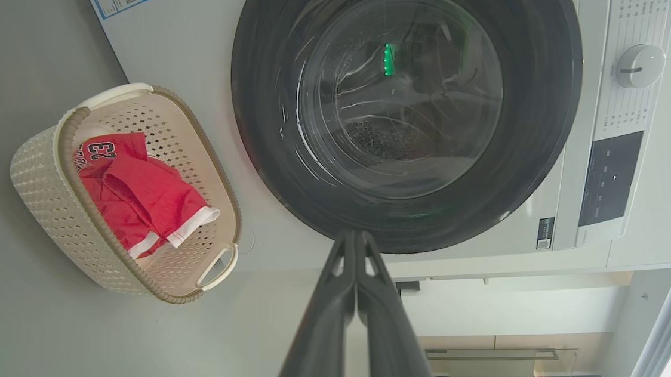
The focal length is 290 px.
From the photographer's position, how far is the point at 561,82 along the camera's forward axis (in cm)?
36.1

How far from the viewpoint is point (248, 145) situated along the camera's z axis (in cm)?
48.1

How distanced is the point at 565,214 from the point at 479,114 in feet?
0.728

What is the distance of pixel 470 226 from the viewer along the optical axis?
46.7 cm

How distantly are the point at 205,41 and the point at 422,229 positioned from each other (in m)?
0.453

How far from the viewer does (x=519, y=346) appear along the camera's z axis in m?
2.992

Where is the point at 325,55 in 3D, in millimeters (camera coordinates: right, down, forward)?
(-14, -198, 447)

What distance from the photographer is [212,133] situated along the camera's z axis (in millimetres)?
504

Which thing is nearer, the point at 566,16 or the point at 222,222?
the point at 566,16

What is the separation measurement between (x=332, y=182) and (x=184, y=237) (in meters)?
0.242

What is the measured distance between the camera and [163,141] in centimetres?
46.6

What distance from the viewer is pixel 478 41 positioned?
40.7 cm

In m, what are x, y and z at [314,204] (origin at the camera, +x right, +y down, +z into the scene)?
(-0.034, 0.027, 0.501)

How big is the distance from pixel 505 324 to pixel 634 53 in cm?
337.1

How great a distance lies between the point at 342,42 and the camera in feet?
1.448

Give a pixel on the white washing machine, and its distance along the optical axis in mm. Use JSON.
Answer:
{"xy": [571, 176], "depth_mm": 426}

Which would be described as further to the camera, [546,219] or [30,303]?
[546,219]

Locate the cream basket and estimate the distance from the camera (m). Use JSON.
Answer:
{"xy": [44, 204], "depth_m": 0.334}
